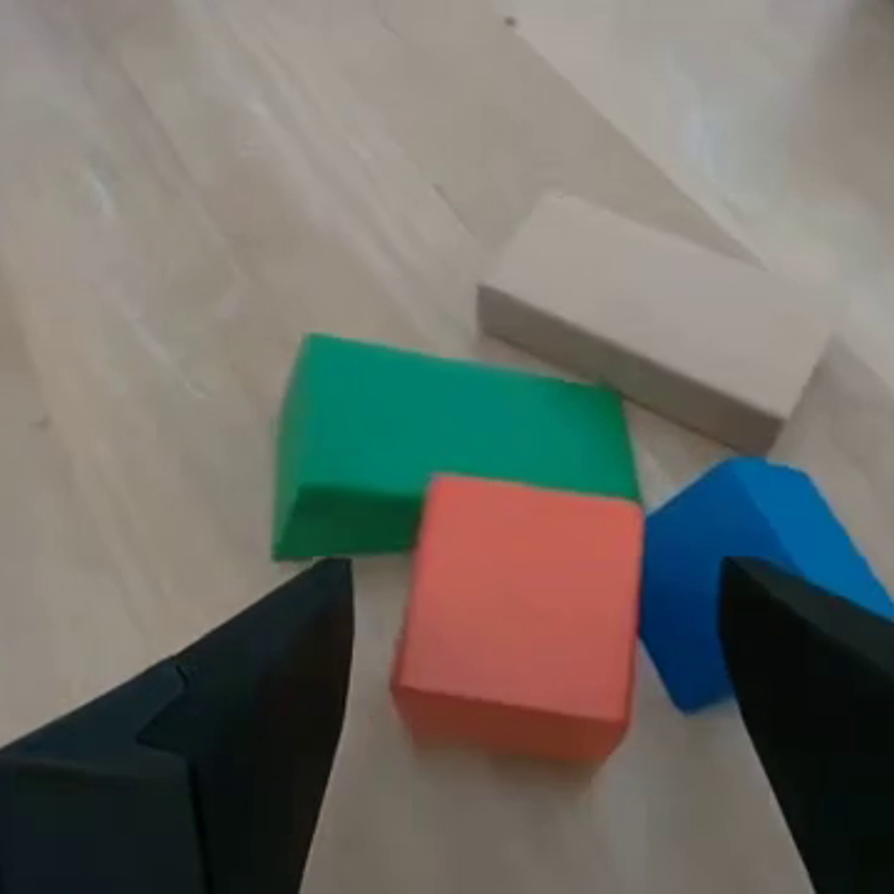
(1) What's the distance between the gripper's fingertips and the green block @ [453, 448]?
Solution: Approximately 3.1 cm.
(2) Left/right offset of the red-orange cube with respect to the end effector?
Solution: Left 0.3 cm.
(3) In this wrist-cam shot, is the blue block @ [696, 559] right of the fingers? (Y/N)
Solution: Y.
